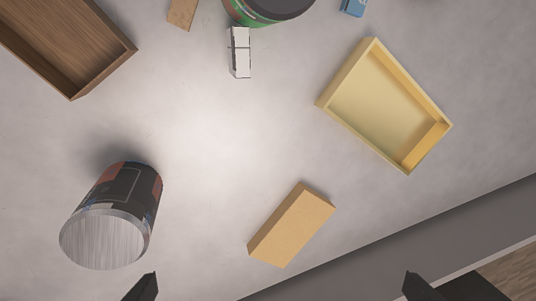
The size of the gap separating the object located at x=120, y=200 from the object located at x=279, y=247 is 17 centimetres.
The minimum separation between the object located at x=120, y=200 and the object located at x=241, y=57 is 16 centimetres.
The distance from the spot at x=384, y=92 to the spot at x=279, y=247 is 29 centimetres.
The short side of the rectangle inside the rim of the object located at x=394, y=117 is 10 centimetres.
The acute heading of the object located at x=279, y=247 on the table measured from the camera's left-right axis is 52 degrees.
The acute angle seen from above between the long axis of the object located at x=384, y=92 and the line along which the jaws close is 35 degrees.
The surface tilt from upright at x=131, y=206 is 0 degrees.
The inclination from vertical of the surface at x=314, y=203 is 90 degrees.
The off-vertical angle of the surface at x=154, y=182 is 0 degrees.
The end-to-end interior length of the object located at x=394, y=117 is 20 centimetres.
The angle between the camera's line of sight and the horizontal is 63 degrees.
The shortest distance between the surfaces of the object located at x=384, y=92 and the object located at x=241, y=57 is 11 centimetres.
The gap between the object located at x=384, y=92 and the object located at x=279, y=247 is 11 centimetres.
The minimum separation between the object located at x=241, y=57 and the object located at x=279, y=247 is 19 centimetres.
